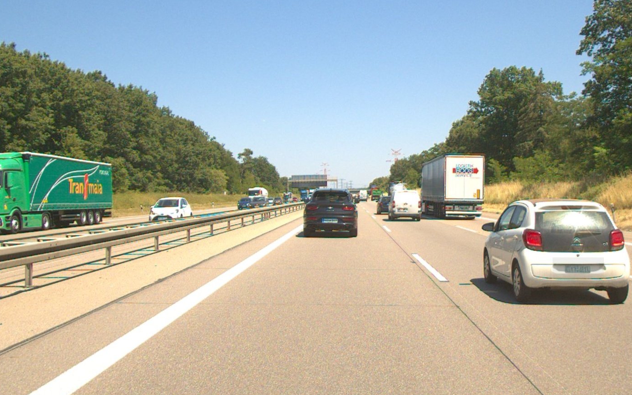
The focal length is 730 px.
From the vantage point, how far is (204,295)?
1129cm

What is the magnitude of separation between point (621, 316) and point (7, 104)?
81.6 meters

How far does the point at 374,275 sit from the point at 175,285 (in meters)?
3.77

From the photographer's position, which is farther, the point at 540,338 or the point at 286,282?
the point at 286,282

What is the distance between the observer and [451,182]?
149 feet

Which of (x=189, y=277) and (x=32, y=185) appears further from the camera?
(x=32, y=185)

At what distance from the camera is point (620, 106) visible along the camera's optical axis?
58.6m

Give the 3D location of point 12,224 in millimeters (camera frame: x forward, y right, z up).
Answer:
(38504, -15513, -1316)

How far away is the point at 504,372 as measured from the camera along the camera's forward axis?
247 inches

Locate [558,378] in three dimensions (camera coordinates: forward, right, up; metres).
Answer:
(6.08, 2.03, -1.46)

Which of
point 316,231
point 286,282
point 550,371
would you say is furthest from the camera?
point 316,231

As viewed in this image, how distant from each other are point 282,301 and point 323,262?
20.0 feet

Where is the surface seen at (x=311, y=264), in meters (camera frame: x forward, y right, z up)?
(16.17, -0.09, -1.41)

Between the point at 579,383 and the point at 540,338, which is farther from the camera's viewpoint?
the point at 540,338

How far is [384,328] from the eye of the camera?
337 inches

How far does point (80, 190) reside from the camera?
4723cm

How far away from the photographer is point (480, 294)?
451 inches

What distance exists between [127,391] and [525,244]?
21.0ft

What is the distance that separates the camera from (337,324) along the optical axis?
881 cm

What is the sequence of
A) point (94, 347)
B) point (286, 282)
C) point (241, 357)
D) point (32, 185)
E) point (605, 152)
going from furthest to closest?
point (605, 152) → point (32, 185) → point (286, 282) → point (94, 347) → point (241, 357)

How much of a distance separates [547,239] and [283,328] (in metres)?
3.62

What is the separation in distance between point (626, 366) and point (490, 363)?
121 centimetres

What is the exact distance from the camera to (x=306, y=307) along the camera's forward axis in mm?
10051
